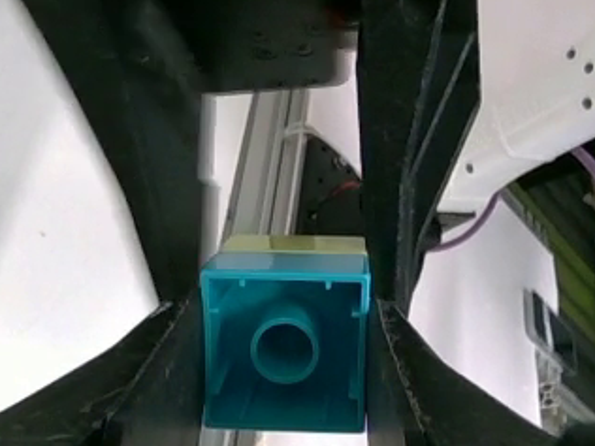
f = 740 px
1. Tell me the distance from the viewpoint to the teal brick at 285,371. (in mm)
143 millimeters
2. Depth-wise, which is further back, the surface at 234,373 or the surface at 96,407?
the surface at 234,373
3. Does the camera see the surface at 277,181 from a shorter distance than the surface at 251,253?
no
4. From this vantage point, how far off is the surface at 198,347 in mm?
133 millimeters
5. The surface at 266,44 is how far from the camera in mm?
190 millimeters
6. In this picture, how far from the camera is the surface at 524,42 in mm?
838 millimeters
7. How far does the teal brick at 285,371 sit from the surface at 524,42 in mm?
779 millimeters
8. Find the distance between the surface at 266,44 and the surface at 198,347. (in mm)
89 millimeters
